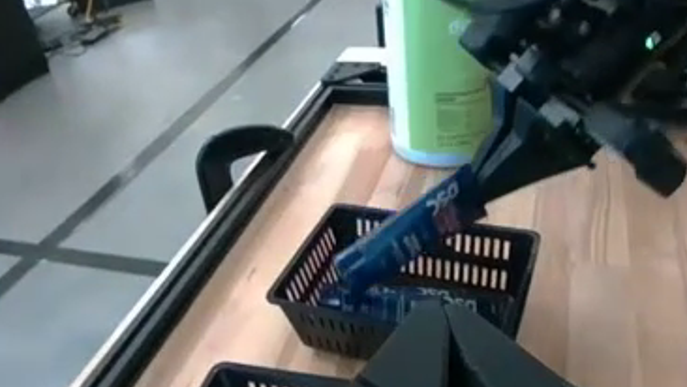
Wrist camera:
estimated depth of the point at [179, 98]: 3.14 metres
lens-to-point at [57, 96] distance: 3.34 metres
the point at [8, 70] depth from viewpoint: 3.44 metres
front-most of the point at [213, 81], the point at [539, 337]: The point at [539, 337]
viewer distance to the point at [188, 356]: 0.42 metres
the point at [14, 166] observed depth: 2.70 metres
